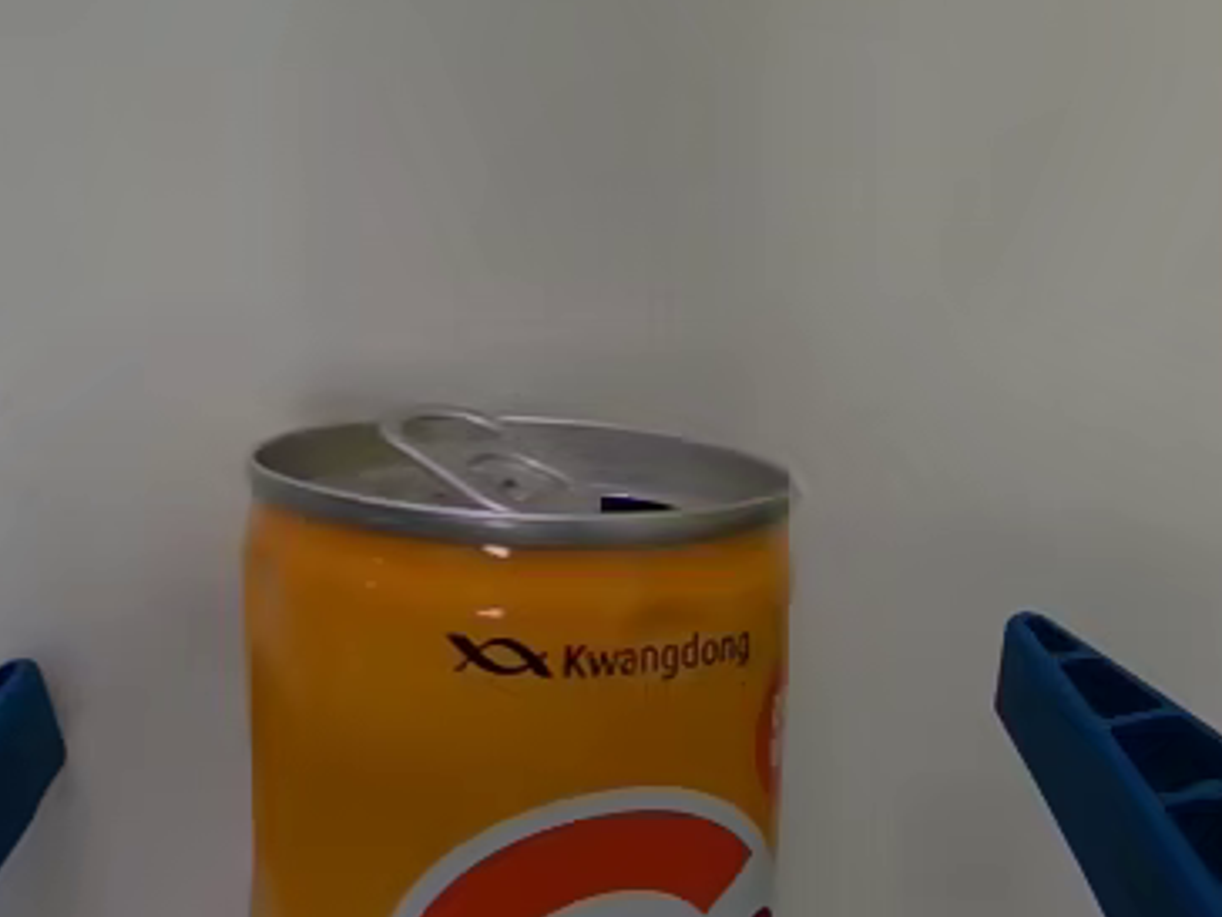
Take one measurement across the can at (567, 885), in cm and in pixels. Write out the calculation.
Physical span ≈ 4.4 cm
Edge pixels: (252, 882), (769, 888)
Span in the image = sqrt((769 - 252)^2 + (888 - 882)^2) = 517 px
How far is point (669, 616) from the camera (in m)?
0.103
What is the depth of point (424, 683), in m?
0.101
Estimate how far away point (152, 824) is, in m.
0.144
